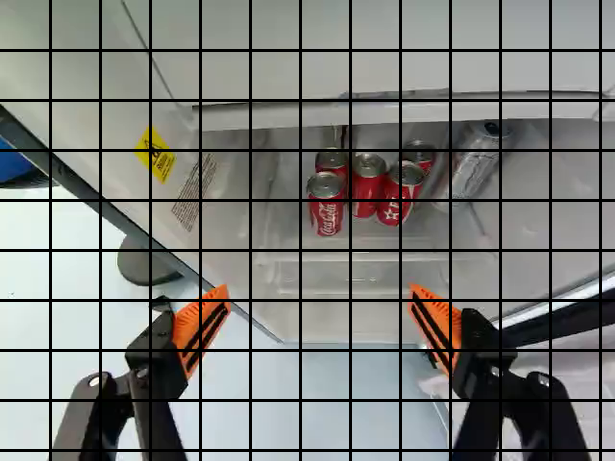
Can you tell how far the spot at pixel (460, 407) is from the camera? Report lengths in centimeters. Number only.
53.5
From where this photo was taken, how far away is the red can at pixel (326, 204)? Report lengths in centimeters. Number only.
33.6
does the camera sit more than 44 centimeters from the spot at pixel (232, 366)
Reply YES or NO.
YES.
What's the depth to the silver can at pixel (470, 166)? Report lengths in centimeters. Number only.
33.4
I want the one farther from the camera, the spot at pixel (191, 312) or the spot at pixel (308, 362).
spot at pixel (308, 362)
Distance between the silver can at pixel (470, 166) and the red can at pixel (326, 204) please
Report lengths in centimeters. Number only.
22.0
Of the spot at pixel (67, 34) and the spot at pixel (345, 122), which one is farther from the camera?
spot at pixel (345, 122)
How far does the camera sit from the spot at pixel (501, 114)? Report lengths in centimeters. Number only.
18.2
